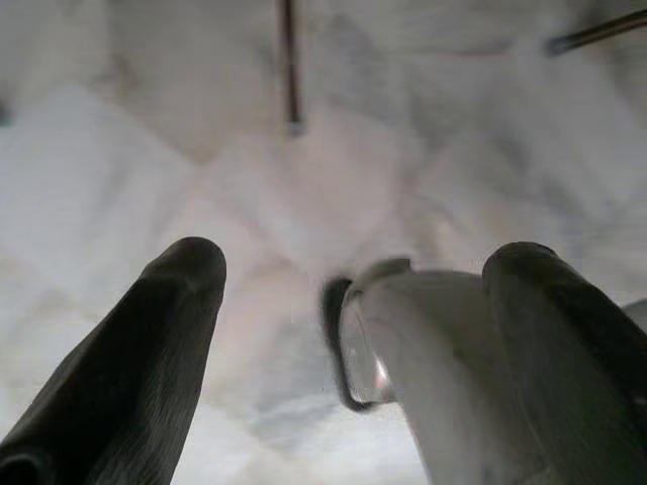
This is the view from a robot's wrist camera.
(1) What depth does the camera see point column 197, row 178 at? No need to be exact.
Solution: About 24 inches from the camera.
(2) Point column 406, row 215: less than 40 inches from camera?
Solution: yes
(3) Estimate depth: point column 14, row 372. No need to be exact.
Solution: Point column 14, row 372 sits about 23 inches away.
